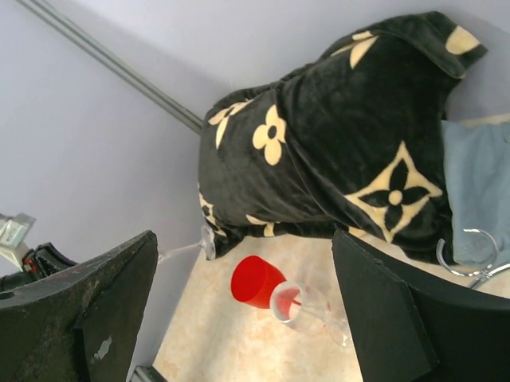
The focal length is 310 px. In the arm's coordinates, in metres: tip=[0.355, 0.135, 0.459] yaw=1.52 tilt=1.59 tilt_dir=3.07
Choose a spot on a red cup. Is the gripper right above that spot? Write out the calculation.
Red cup: at (256, 278)
Where the gripper would land: (467, 380)
Error right in the image ≈ -0.225 m
Error up in the image ≈ 0.158 m
Image right, in the arm's axes = (cos(yaw), sin(yaw)) = (cos(1.52), sin(1.52)) = (0.051, 0.999)
Image up, in the arm's axes = (-sin(yaw), cos(yaw)) = (-0.999, 0.051)
Move = error right * image right + error up * image up = -0.225 * (0.051, 0.999) + 0.158 * (-0.999, 0.051) = (-0.169, -0.217) m
New position = tip + move = (0.355, 0.135) + (-0.169, -0.217) = (0.186, -0.082) m
Length of the move = sqrt((-0.169)^2 + (-0.217)^2) = 0.275 m
Lined up (within 0.02 m)? 0.275 >= 0.02, so no
